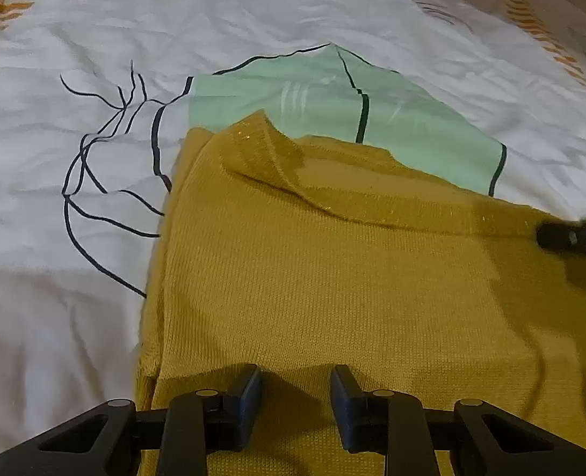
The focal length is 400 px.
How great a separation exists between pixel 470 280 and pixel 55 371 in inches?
7.77

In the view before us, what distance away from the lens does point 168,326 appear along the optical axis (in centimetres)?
14.9

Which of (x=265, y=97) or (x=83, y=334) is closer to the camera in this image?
(x=83, y=334)

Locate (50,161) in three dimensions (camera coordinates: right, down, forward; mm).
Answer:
(-143, -50, 204)

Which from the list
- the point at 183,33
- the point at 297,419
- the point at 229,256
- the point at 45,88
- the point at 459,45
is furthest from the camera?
the point at 459,45

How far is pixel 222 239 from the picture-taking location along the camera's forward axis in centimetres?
18.1

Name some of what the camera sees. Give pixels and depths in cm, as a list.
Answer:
- mustard-yellow knit garment (355, 291): 17.6 cm
- bed cover (6, 193): 18.2 cm

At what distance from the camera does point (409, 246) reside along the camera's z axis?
19.8cm

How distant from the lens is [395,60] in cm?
36.2

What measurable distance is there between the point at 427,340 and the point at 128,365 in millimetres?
127

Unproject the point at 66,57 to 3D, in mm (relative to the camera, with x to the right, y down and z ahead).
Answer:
(-194, -163, 281)

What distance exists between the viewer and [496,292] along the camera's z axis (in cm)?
18.7

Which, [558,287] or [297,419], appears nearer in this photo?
[297,419]

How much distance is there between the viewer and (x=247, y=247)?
18.0 centimetres

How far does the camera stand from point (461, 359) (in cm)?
16.0

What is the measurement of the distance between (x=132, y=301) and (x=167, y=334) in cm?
2.6

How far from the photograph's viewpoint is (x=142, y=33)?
327 mm

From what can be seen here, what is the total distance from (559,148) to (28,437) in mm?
442
